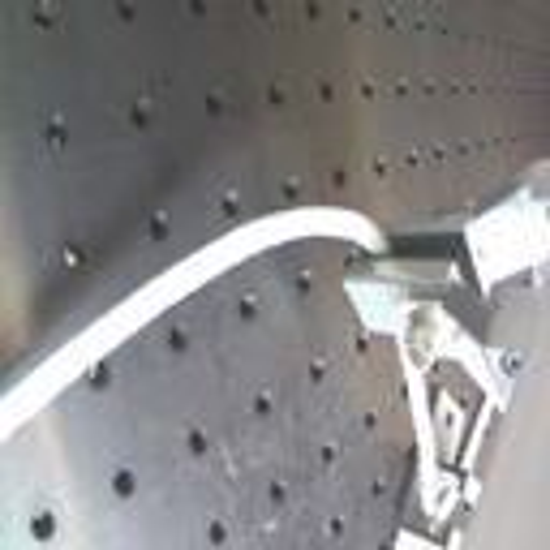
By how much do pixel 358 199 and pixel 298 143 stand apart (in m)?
0.033

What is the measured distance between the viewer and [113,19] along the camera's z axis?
0.384 ft

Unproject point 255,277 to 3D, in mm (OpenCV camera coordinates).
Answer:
(-5, 1, 145)

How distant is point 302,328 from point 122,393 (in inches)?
2.59

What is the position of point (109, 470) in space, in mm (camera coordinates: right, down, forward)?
(-45, 41, 115)

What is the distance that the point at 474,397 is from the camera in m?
0.234

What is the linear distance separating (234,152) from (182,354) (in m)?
0.050

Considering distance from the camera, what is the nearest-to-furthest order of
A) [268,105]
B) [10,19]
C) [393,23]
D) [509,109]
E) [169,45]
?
[10,19]
[169,45]
[268,105]
[393,23]
[509,109]

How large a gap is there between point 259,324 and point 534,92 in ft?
0.968

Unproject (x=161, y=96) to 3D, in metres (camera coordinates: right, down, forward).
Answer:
(-0.032, -0.039, 0.126)

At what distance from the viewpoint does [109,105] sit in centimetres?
11.7

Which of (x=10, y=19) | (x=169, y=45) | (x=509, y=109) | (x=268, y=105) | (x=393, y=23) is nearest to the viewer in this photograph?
(x=10, y=19)

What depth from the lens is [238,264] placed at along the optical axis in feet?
0.463

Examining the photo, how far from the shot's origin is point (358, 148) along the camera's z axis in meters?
0.176

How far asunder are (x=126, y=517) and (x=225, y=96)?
10.1 cm

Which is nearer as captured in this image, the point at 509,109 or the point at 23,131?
the point at 23,131

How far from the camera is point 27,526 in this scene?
10.1 cm

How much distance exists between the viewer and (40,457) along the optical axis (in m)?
0.104

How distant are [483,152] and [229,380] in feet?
0.627

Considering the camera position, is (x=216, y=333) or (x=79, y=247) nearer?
(x=79, y=247)

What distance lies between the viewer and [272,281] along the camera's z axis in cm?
14.9

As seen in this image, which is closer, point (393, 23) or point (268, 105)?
point (268, 105)

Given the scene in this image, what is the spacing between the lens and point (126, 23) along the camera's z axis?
0.119 meters
